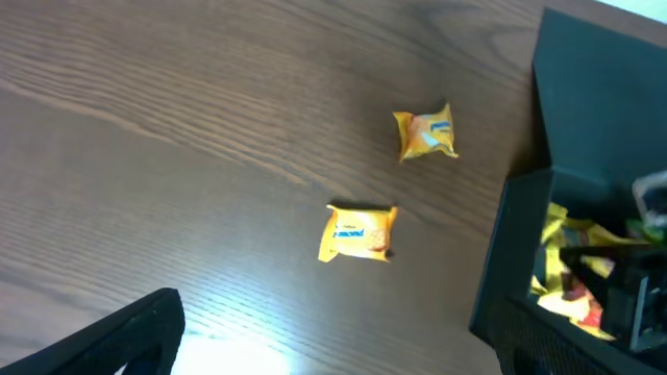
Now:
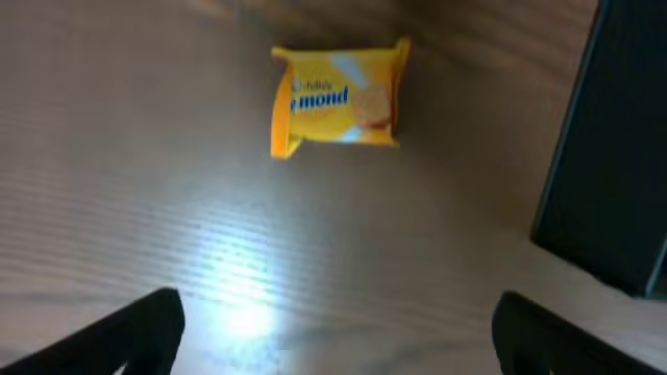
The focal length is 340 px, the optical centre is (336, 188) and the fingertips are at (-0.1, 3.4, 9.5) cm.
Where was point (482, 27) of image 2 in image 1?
[437, 202]
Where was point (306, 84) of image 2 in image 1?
[343, 225]
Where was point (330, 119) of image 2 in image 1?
[353, 244]
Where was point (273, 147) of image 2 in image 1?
[320, 255]
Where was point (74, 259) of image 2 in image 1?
[193, 307]
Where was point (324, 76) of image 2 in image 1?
[352, 222]
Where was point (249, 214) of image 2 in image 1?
[299, 291]
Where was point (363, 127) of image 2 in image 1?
[370, 250]
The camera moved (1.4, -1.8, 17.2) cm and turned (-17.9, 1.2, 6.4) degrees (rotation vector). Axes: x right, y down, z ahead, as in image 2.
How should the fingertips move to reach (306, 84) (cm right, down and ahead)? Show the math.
Match in image 1: (343, 225)
Lens distortion: small
Without the rotation = (343, 225) rotated by (17.9, -1.2, -6.4) degrees = (334, 117)
Disparity in y = 117 - 84 = 33 px
Pixels from centre = 117 - 188 = -71 px
Depth = (focal length · move down - pixels from centre · move ahead) / disparity = (340 · (-1.8) - (-71) · 17.2) / 33 = (-612 - (-1221.2)) / 33 = 609.2 / 33 = 18.5 cm
Right of the camera = (x - centre x) · depth / focal length = (306 - 336) · 18.5 / 340 = -1.6 cm
Down from the camera = (y - centre y) · depth / focal length = (84 - 188) · 18.5 / 340 = -5.7 cm
Offset = (right, down, depth) - fingertips = (-1.6, -5.7, 18.5) - (-0.1, 3.4, 9.5) = (-1.5, -9.1, 9.0) cm
Between the fingers? no
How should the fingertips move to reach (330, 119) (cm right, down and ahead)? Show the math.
Match in image 1: (353, 244)
Lens distortion: small
Without the rotation = (353, 244) rotated by (17.9, -1.2, -6.4) degrees = (346, 135)
Disparity in x = 346 - 330 = 16 px
Pixels from centre = 346 - 336 = 10 px
Depth = (focal length · move right - pixels from centre · move ahead) / disparity = (340 · 1.4 - 10 · 17.2) / 16 = (476 - 172) / 16 = 304 / 16 = 19.0 cm
Right of the camera = (x - centre x) · depth / focal length = (330 - 336) · 19.0 / 340 = -0.3 cm
Down from the camera = (y - centre y) · depth / focal length = (119 - 188) · 19.0 / 340 = -3.9 cm
Offset = (right, down, depth) - fingertips = (-0.3, -3.9, 19.0) - (-0.1, 3.4, 9.5) = (-0.2, -7.3, 9.5) cm
Between the fingers? no
